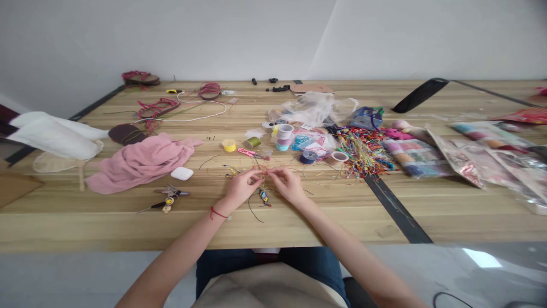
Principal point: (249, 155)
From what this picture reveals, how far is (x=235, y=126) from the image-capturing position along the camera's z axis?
1.924ft

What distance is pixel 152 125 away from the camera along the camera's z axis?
583 mm

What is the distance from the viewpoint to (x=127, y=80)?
0.832m

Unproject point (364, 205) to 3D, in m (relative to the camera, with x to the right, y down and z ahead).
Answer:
(0.300, 0.173, 0.346)

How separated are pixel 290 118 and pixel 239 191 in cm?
43.3

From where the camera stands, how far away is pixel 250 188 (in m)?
0.333

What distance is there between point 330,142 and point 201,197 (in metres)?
0.503

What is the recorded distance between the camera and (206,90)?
766 millimetres

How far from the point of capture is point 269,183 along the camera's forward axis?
386 mm

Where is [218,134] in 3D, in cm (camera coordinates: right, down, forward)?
(-12.4, -11.1, 55.0)

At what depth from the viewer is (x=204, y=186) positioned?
39.0cm

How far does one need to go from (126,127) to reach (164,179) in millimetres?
360

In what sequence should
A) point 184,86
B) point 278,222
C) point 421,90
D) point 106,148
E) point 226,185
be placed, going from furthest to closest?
point 184,86 > point 421,90 > point 106,148 > point 226,185 > point 278,222

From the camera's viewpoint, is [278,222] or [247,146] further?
[247,146]

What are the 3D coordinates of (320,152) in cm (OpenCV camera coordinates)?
(25.0, -1.3, 46.3)

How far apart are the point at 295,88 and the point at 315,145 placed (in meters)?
0.633

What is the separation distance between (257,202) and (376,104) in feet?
2.976

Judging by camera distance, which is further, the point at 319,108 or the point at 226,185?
the point at 319,108

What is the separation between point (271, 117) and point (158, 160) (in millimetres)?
484

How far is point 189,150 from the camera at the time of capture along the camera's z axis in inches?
18.75

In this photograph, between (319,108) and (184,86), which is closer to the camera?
(319,108)

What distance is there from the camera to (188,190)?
383 millimetres

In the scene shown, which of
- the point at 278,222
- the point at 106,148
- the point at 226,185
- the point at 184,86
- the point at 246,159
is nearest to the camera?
the point at 278,222
